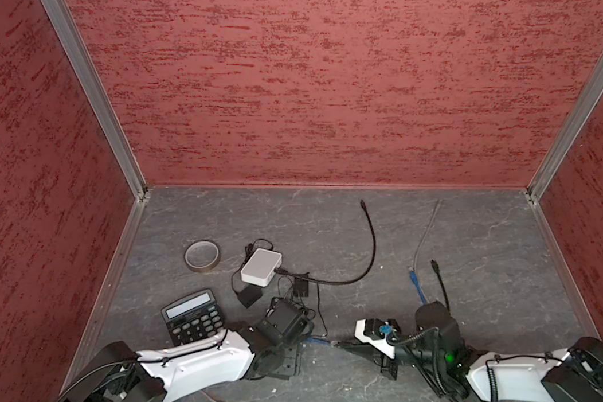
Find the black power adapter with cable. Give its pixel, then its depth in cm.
(249, 296), 99.0 cm
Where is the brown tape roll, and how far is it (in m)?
(201, 255), 1.084 m
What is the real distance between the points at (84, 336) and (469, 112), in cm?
109.8
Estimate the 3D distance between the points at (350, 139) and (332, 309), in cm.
46.2
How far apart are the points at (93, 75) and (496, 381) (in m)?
1.055
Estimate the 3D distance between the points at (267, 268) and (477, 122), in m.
0.667
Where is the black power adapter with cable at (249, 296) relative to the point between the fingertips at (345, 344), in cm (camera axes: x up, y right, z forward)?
7.1, -22.1, 15.5
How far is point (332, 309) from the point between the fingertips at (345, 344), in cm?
15.4
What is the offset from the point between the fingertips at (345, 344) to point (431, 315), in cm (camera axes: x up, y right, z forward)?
8.5, 14.0, -12.2
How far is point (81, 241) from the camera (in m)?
0.980
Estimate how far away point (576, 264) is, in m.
1.100
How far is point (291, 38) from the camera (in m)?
0.917
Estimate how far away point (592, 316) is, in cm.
103.5
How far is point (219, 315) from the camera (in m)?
0.950
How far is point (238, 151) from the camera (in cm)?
117.4
